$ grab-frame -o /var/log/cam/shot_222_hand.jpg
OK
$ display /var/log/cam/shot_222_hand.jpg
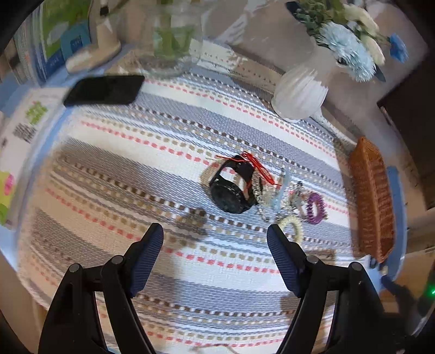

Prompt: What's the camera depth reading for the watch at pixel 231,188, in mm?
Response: About 182 mm

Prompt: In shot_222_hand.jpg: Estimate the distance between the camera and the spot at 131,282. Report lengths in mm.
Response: About 61 mm

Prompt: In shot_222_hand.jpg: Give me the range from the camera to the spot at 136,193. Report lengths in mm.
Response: About 188 mm

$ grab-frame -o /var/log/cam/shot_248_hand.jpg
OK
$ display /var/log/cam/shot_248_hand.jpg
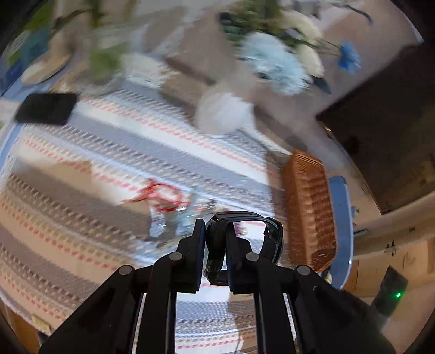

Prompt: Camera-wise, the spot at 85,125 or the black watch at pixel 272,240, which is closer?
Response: The black watch at pixel 272,240

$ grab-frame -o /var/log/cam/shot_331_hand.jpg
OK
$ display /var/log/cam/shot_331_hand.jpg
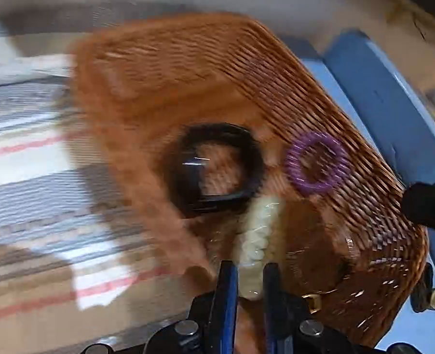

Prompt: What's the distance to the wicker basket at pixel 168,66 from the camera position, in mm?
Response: About 255 mm

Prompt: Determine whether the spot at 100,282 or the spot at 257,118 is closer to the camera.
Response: The spot at 100,282

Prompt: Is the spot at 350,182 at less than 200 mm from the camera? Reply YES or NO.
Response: NO

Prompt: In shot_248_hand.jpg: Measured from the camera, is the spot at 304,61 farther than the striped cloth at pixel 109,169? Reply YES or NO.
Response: NO

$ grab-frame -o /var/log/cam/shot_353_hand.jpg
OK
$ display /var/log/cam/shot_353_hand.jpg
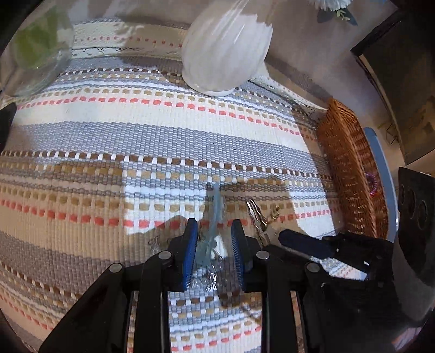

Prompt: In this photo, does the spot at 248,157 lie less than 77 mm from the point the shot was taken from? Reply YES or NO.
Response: NO

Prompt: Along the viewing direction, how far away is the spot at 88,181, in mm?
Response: About 110 mm

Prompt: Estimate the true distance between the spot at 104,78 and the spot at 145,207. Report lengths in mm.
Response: About 166 mm

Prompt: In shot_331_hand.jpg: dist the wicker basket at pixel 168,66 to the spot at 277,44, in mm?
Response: About 104 mm

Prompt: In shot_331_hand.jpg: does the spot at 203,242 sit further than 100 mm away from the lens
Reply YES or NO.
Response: YES

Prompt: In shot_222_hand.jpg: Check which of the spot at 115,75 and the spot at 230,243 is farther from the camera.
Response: The spot at 115,75

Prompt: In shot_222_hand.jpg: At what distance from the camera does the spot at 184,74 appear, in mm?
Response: About 276 mm

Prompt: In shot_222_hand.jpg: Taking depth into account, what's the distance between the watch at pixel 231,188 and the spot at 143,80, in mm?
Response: About 253 mm

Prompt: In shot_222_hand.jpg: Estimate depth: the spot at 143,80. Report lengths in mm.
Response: About 247 mm

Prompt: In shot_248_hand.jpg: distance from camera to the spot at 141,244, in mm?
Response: About 207 mm

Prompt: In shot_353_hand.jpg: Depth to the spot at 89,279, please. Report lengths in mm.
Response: About 86 mm

